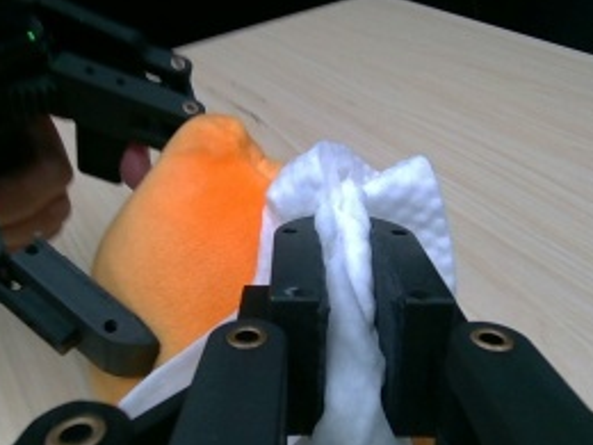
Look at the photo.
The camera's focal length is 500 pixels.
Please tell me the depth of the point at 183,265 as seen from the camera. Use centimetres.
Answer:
11.7
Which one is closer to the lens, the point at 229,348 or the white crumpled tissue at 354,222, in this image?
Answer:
point at 229,348
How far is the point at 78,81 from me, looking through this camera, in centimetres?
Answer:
15.0
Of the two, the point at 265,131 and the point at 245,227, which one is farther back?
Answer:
point at 265,131
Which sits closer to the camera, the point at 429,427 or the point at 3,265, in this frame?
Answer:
point at 429,427
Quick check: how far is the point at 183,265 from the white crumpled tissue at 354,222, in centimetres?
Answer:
4.3
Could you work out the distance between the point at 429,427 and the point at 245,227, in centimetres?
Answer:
6.4
